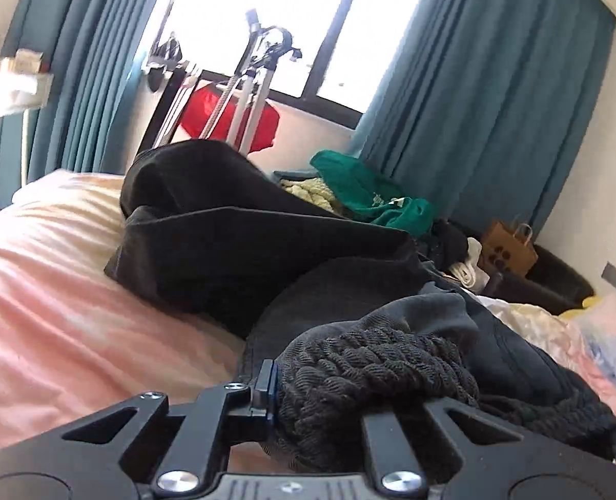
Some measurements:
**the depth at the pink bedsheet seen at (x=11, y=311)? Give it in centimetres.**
28.8 centimetres

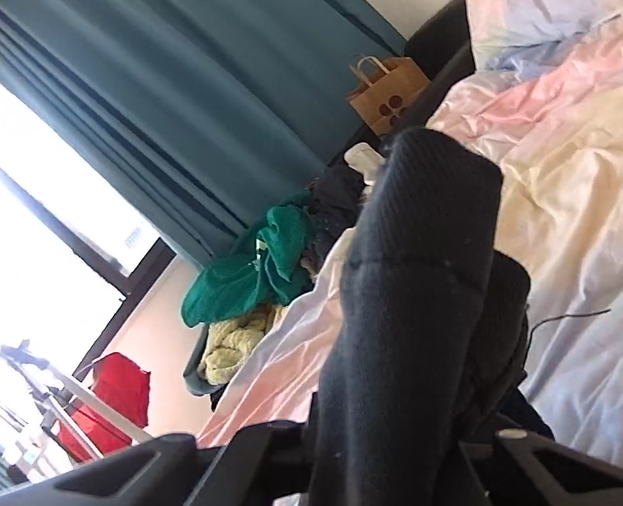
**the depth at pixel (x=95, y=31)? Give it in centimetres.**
174.5 centimetres

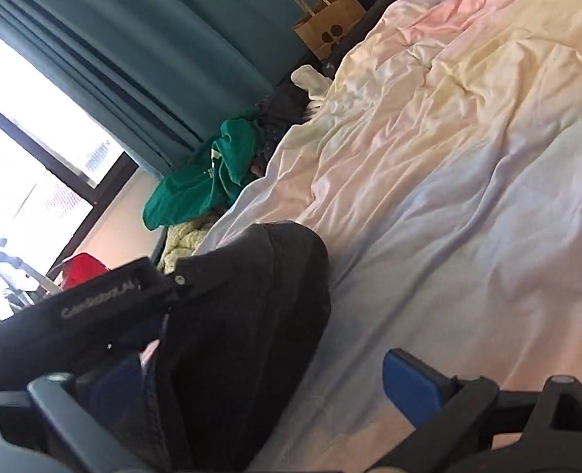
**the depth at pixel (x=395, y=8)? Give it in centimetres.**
78.8 centimetres

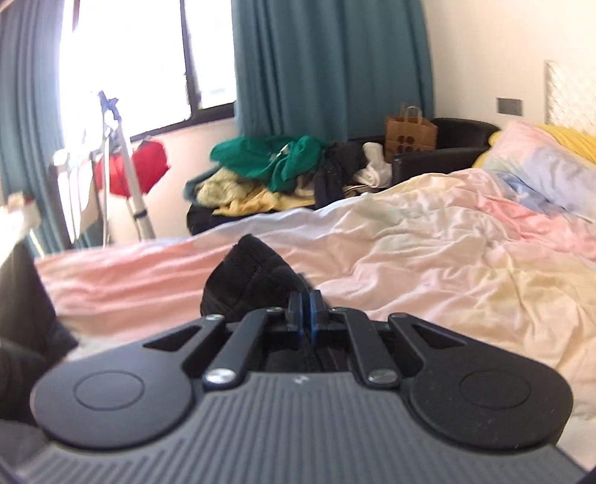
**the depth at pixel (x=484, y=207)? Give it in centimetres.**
44.5 centimetres

